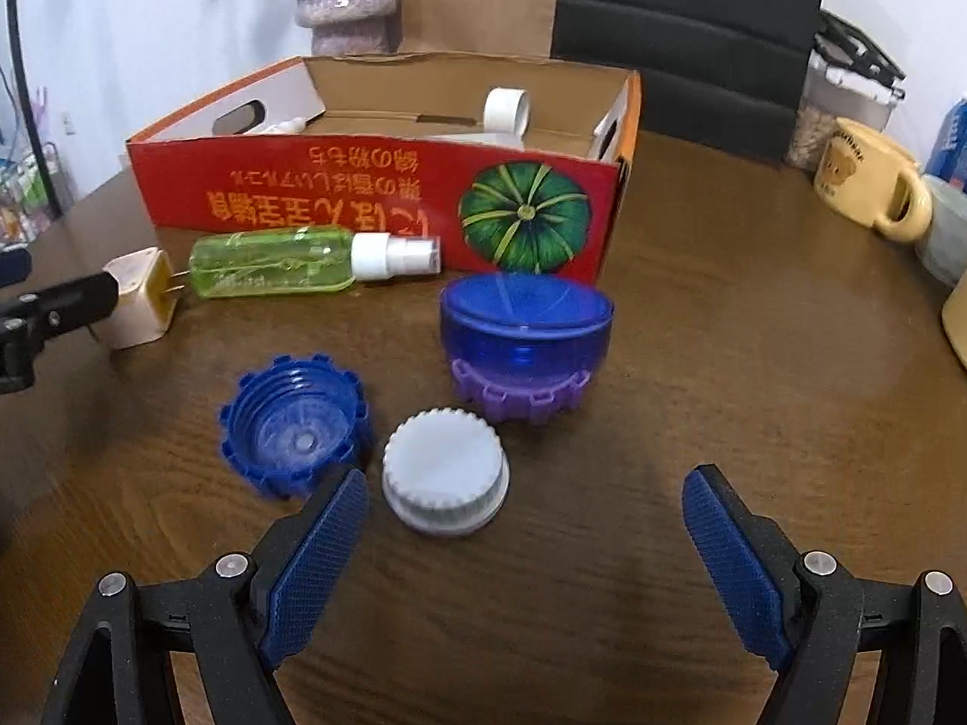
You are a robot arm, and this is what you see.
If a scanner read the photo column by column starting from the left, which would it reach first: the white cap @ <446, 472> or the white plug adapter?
the white plug adapter

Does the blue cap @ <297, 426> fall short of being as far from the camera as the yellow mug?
yes

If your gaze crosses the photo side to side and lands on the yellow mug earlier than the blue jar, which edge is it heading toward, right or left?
left

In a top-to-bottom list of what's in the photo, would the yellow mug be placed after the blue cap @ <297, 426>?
no

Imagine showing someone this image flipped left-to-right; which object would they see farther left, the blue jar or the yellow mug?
the yellow mug

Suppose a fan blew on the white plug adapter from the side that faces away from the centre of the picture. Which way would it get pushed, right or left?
right

